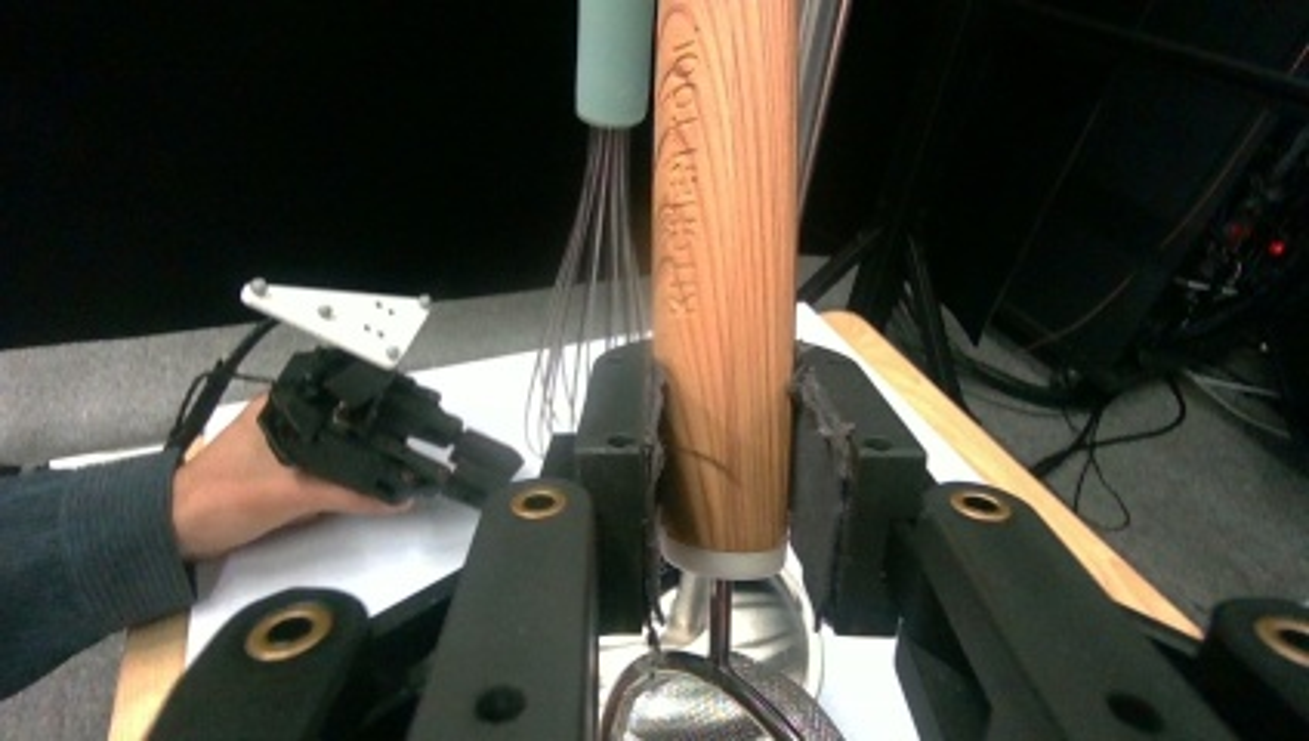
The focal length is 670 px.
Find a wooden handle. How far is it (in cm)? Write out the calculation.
Position in the image: (723, 57)
Opposite edges: (656, 288), (791, 288)
Size in pixels = 791 - 656 = 135 px
Actual size: about 2.0 cm
Depth = focal length * actual size / size in pixels = 670 * 2.0 / 135 = 9.9 cm
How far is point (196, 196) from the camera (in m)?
1.090
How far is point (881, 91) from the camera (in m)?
1.470
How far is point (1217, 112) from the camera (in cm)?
112.6
